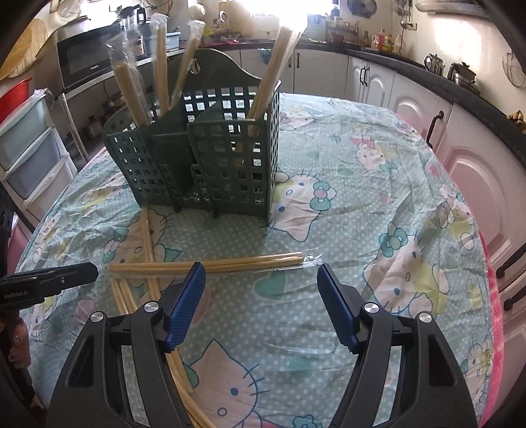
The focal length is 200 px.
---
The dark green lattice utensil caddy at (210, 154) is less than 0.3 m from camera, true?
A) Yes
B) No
A
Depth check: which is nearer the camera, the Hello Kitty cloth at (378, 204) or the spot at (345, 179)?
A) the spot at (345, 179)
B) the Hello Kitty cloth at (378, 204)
B
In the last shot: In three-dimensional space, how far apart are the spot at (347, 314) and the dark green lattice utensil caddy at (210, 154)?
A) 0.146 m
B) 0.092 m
A
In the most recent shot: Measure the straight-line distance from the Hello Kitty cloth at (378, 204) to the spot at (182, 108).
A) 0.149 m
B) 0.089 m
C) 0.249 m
C
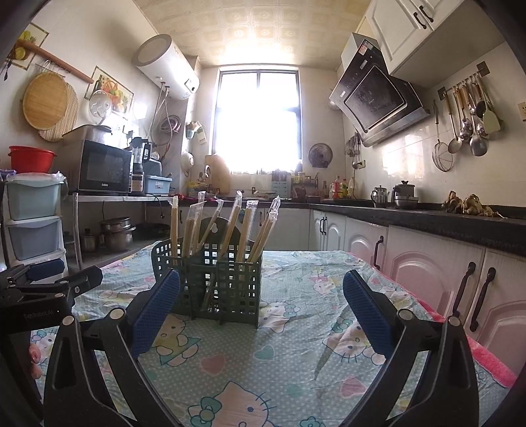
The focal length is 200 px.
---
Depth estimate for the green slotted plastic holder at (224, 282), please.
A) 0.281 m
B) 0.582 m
A
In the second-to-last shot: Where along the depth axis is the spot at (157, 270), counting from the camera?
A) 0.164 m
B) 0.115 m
A
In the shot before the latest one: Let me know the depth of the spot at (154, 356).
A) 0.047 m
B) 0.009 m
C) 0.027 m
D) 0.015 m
A
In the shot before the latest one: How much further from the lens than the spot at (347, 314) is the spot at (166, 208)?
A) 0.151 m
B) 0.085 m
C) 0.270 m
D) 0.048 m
A
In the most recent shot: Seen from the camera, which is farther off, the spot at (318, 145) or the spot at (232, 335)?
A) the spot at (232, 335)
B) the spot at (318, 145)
B
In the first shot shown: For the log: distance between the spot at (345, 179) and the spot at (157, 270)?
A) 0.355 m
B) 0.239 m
B
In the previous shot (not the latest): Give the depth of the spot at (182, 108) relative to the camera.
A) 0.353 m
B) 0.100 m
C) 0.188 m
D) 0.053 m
C
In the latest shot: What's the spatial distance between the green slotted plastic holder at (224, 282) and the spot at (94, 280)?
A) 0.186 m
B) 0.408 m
A
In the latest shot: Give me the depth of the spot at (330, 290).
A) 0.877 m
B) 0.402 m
B
